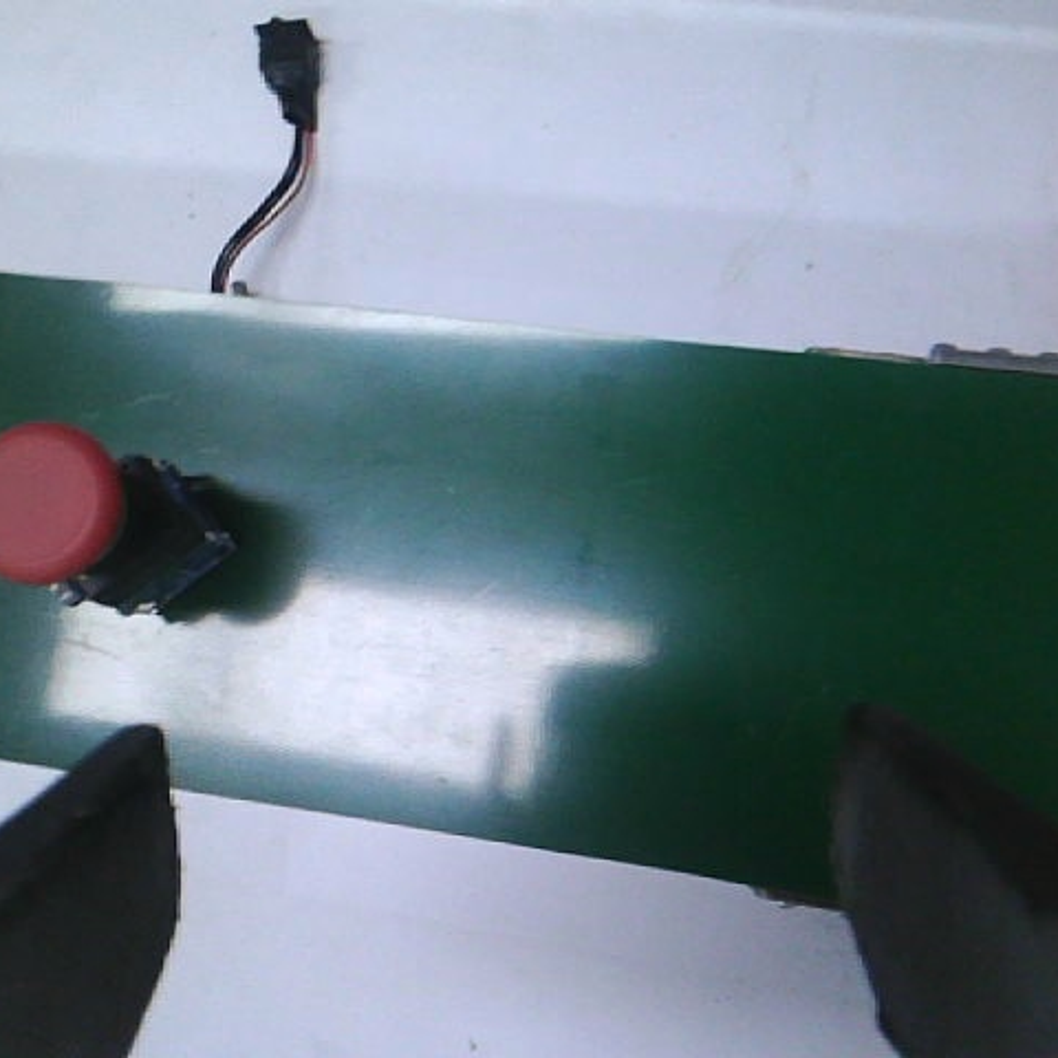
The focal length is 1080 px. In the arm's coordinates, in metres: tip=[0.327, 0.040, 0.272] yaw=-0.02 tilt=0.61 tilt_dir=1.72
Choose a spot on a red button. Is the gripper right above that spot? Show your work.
Red button: pixel (42, 508)
Going straight down, the gripper lands at: (605, 780)
Error right in the picture ≈ -0.114 m
Error up in the picture ≈ 0.061 m
Picture right, in the arm's axes = (cos(yaw), sin(yaw)) = (cos(-0.02), sin(-0.02)) = (1.000, -0.020)
Picture up, in the arm's axes = (-sin(yaw), cos(yaw)) = (0.020, 1.000)
Move = error right * picture right + error up * picture up = -0.114 * (1.000, -0.020) + 0.061 * (0.020, 1.000) = (-0.113, 0.063) m
New position = tip + move = (0.327, 0.040) + (-0.113, 0.063) = (0.214, 0.103) m
Distance to move = sqrt((-0.113)^2 + 0.063^2) = 0.129 m
Lined up (within 0.02 m)? 0.129 >= 0.02, so no
